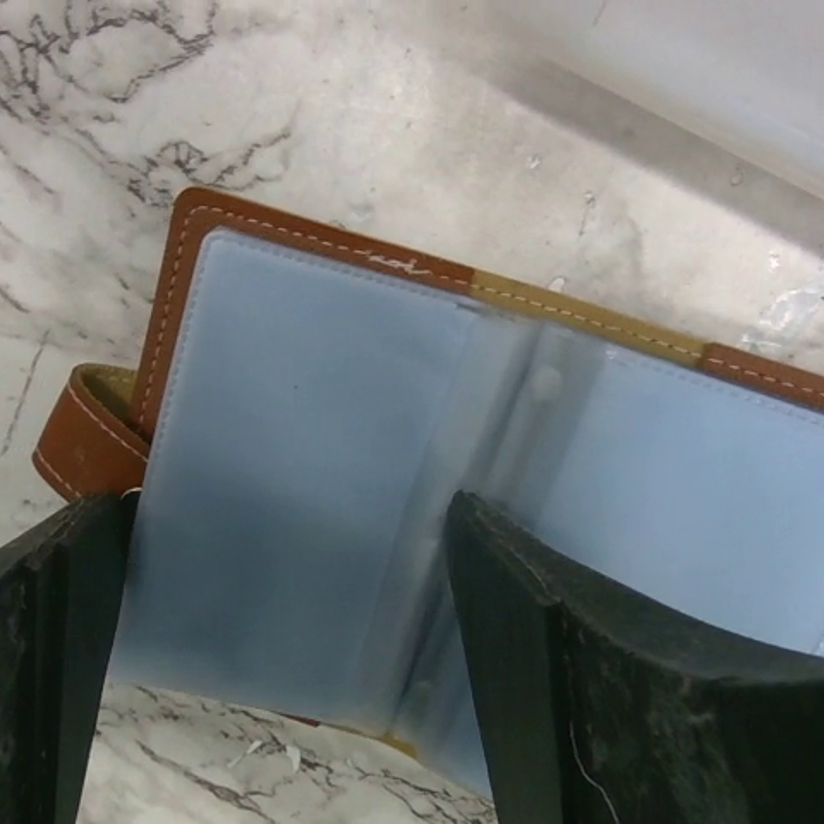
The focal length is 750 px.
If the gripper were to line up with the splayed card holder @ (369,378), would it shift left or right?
Right
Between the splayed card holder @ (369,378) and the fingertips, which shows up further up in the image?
The splayed card holder @ (369,378)
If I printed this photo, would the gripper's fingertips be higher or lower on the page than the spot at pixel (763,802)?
Higher
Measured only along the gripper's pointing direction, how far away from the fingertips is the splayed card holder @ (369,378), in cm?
Approximately 0.8 centimeters
